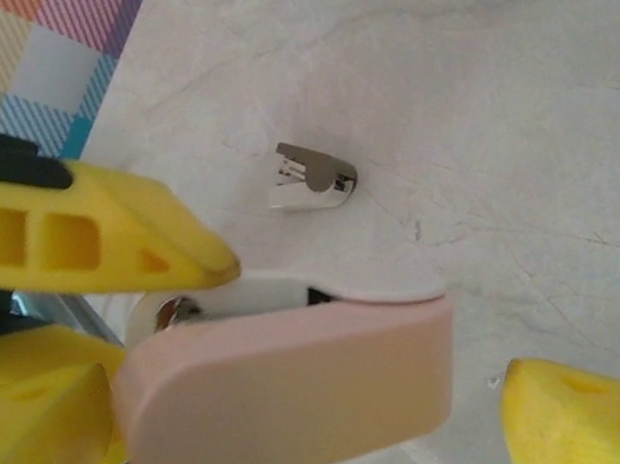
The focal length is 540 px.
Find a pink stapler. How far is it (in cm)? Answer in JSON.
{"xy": [265, 377], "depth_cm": 8.0}
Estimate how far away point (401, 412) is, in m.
0.091
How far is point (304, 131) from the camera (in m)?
0.415
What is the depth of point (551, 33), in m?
0.308
